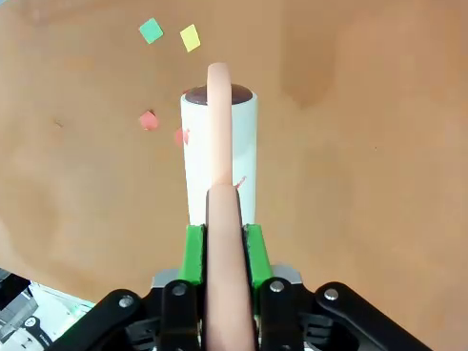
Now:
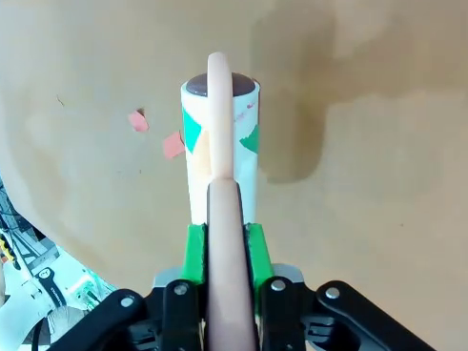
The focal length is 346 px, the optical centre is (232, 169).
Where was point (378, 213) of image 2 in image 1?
[359, 141]
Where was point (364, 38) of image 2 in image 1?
[329, 23]
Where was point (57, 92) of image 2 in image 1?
[53, 115]
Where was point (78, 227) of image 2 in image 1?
[73, 253]
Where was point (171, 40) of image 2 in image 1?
[179, 46]
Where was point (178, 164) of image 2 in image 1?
hidden
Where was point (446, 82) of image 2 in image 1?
[386, 40]
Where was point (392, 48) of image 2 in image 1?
[348, 26]
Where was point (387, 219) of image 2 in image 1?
[366, 145]
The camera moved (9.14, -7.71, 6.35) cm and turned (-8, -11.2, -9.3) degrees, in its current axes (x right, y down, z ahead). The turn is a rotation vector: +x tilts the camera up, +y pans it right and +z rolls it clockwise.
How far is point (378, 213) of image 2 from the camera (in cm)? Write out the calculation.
Match in image 1: (359, 141)
Lens distortion: too large to triangulate
Estimated depth ≈ 23.4 cm
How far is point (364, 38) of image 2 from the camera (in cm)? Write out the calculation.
Match in image 1: (329, 23)
Lens distortion: too large to triangulate
Estimated depth ≈ 19.1 cm
